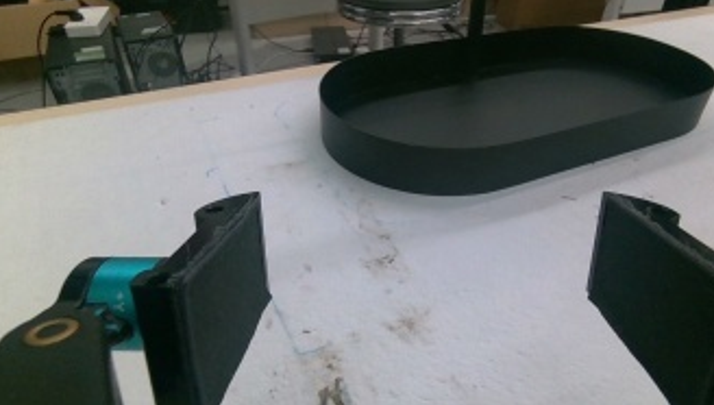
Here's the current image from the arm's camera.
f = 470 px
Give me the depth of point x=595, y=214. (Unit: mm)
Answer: 244 millimeters.
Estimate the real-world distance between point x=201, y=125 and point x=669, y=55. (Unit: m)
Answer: 0.365 meters.
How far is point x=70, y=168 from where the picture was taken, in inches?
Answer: 11.5 inches.
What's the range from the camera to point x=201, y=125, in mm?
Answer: 335 millimeters.
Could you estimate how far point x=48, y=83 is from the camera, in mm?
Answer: 1254 millimeters.
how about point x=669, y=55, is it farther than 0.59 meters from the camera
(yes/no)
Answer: No.
